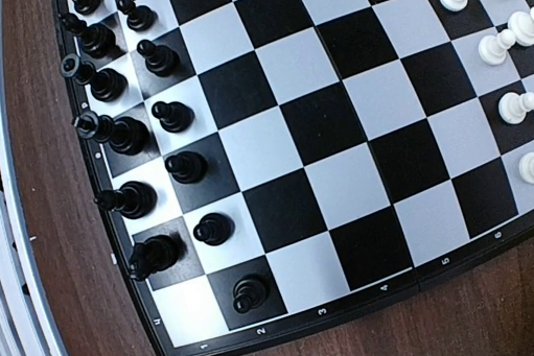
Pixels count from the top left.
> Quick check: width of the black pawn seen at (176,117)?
1.5 centimeters
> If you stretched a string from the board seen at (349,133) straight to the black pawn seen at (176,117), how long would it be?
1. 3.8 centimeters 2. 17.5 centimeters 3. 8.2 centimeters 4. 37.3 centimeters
3. 8.2 centimeters
